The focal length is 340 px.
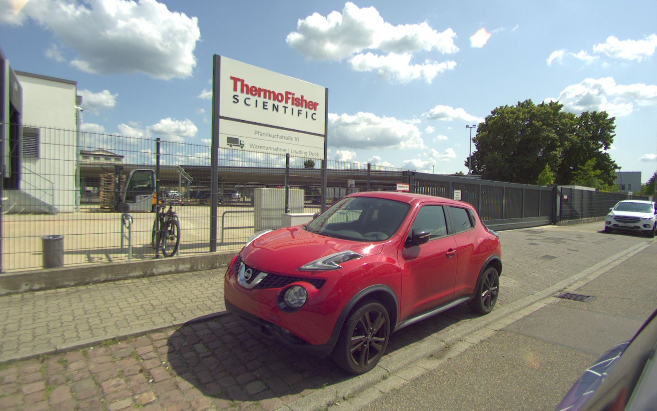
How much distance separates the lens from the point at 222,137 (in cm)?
743

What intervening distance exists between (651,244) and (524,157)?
92.8ft

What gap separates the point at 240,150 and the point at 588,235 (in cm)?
1462

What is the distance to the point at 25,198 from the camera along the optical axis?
1282cm

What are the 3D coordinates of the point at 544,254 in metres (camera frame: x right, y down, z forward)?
(5.90, 1.36, 9.11)

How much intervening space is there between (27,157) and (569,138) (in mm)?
48501

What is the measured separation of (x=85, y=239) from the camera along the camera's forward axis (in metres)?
7.97

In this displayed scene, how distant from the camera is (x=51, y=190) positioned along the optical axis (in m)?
14.3

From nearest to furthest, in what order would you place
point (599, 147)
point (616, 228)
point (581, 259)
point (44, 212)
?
point (581, 259) → point (44, 212) → point (616, 228) → point (599, 147)

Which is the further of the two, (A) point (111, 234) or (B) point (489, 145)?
(B) point (489, 145)

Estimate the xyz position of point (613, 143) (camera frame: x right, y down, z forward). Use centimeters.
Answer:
(3286, -631, 3854)

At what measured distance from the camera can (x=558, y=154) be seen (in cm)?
3694

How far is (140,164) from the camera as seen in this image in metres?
35.3

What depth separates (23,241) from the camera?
7.31 metres

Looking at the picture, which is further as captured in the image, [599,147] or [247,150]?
[599,147]

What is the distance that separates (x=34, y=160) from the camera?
14.0 m

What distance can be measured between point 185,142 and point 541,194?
18.6 meters

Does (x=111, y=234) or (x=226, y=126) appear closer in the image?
(x=226, y=126)

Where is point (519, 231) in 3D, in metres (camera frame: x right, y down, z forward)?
(8.28, 1.23, 14.35)

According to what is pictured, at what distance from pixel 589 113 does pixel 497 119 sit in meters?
11.6

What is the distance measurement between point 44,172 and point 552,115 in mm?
46908

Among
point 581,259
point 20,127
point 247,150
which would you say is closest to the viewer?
point 247,150

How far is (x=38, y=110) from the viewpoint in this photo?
14.0 metres
